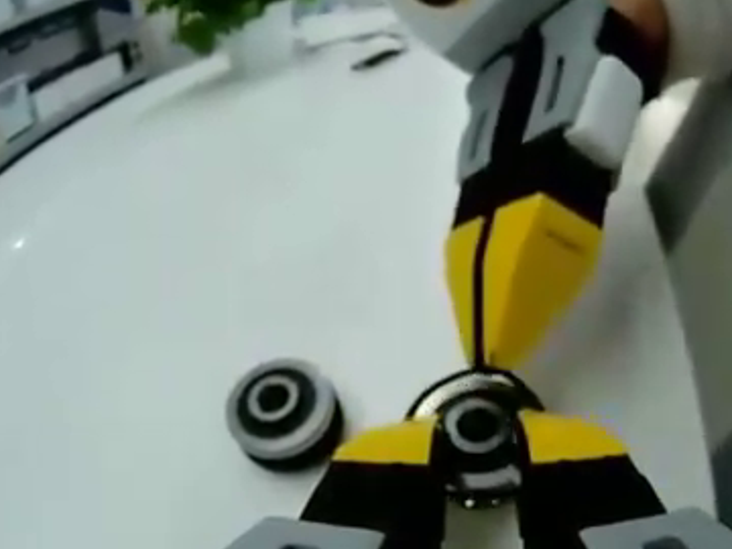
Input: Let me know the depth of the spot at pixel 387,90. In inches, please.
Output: ~19.1 inches
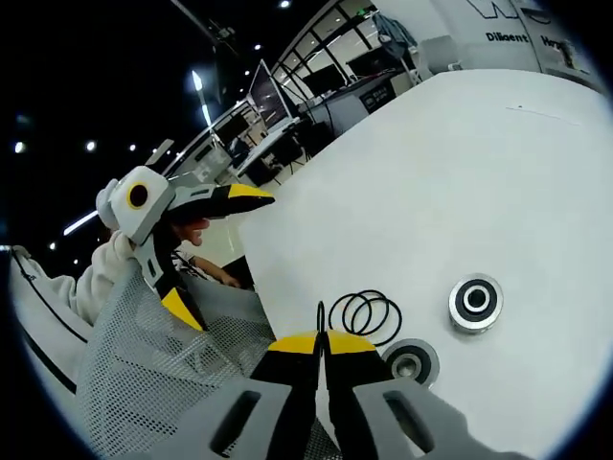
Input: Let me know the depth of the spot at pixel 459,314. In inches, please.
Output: ~4.0 inches
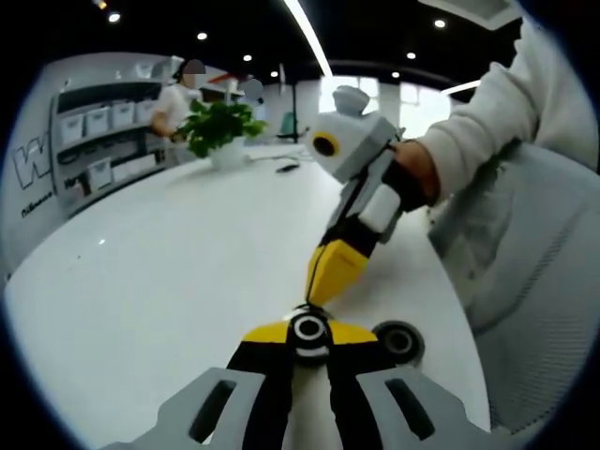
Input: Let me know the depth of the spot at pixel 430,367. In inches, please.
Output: ~3.9 inches
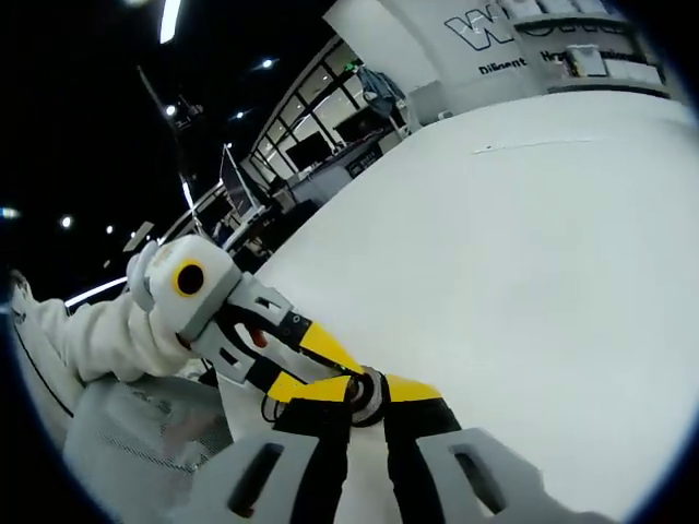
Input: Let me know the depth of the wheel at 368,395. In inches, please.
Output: ~5.0 inches
